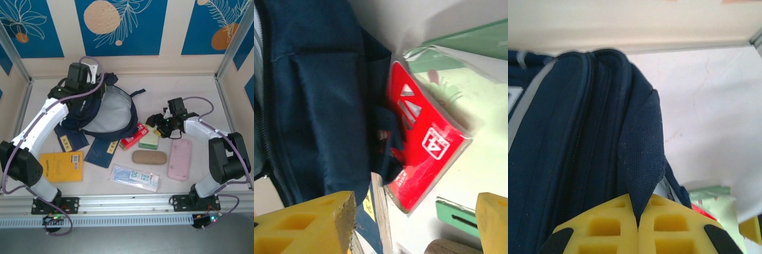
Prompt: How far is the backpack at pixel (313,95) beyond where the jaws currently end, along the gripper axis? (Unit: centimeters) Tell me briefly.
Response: 5.8 centimeters in the pointing direction.

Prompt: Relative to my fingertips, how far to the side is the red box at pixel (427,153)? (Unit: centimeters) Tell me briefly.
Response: About 0.9 centimeters to the right, I think.

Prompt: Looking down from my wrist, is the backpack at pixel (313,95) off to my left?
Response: yes

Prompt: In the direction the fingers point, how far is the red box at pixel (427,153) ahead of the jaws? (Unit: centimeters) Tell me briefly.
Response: 6.1 centimeters or so.

